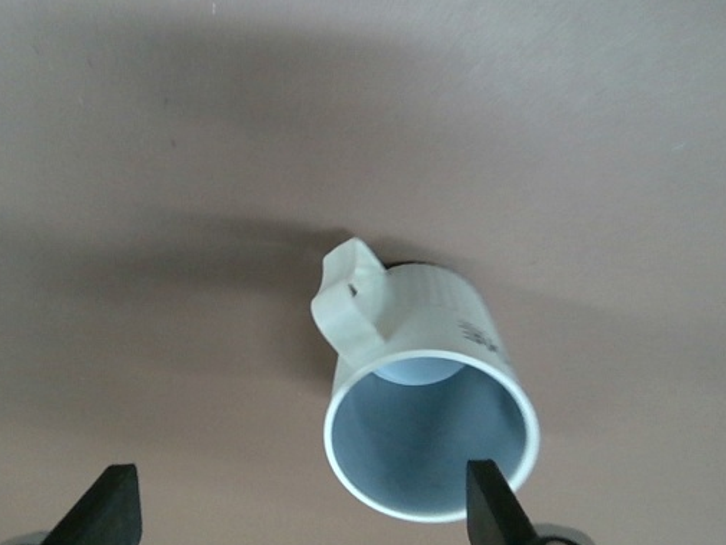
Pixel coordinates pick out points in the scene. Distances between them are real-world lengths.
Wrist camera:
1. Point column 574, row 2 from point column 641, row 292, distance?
14.6 centimeters
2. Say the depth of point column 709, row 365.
30.5 centimeters
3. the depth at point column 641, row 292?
29.0 centimeters
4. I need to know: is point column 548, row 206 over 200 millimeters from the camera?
yes
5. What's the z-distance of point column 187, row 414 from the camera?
33.0 centimeters
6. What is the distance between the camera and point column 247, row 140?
26.6 centimeters
